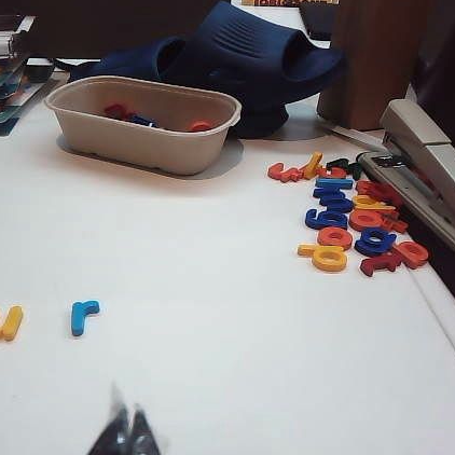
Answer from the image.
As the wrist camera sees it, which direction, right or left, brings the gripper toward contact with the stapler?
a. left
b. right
b
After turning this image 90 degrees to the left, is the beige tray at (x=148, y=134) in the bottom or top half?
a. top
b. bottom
b
